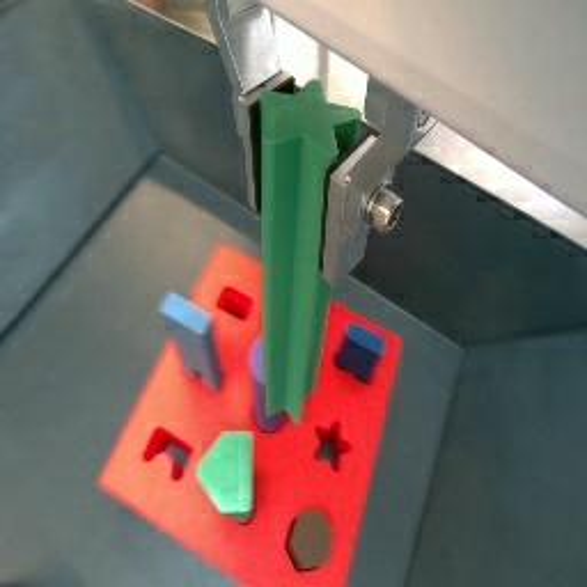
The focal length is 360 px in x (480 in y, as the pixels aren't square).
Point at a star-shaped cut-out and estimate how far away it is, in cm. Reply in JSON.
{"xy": [331, 445], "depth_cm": 36.8}
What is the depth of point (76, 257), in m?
0.47
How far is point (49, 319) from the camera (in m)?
0.44
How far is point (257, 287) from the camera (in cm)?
41.5
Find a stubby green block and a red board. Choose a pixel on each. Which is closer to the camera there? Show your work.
Stubby green block: pixel (225, 471), depth ≈ 24.1 cm
Red board: pixel (290, 480), depth ≈ 33.6 cm
Comparison: 24.1 < 33.6
Answer: stubby green block
